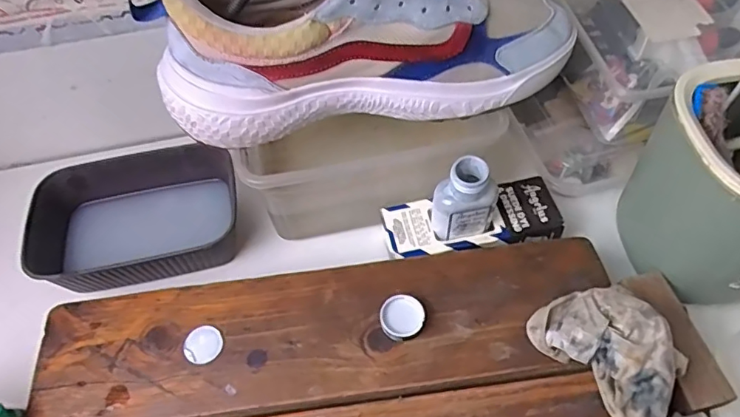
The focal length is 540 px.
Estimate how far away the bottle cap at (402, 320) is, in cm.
37.7
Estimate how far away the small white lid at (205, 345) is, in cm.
37.5
